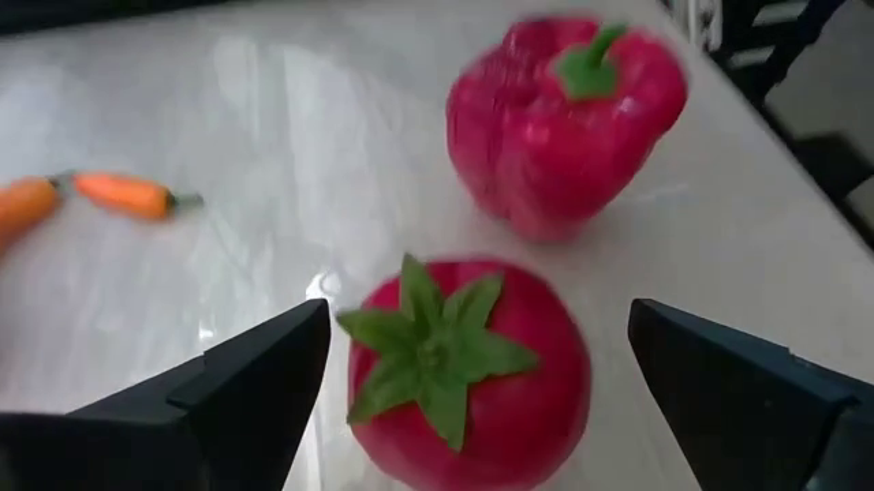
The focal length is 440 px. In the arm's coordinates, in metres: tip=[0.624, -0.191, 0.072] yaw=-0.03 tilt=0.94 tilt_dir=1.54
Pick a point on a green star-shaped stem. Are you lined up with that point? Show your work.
Green star-shaped stem: at (471, 368)
Where the gripper would land if lowered straight down: (481, 327)
Offset right in the image ≈ -0.004 m
Offset up in the image ≈ -0.013 m
Image right, in the arm's axes = (cos(yaw), sin(yaw)) = (cos(-0.03), sin(-0.03)) = (1.000, -0.030)
Image up, in the arm's axes = (-sin(yaw), cos(yaw)) = (0.030, 1.000)
Move = offset right × image right + offset up × image up = -0.004 × (1.000, -0.030) + (-0.013) × (0.030, 1.000) = (-0.004, -0.013) m
Goal = tip + move = (0.624, -0.191) + (-0.004, -0.013) = (0.620, -0.204) m
Distance to move = √((-0.004)² + (-0.013)²) = 0.014 m
Lined up (within 0.02 m)? 0.014 < 0.02, so yes
